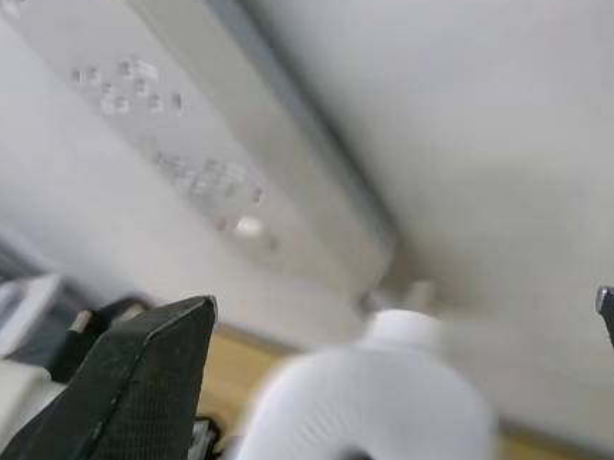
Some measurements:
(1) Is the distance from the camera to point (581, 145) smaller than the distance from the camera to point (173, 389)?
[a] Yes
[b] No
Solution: [b] No
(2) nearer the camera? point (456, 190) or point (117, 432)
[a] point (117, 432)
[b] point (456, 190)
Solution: [a] point (117, 432)
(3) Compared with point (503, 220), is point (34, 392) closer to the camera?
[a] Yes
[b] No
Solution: [a] Yes
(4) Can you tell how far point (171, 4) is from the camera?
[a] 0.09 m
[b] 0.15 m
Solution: [b] 0.15 m
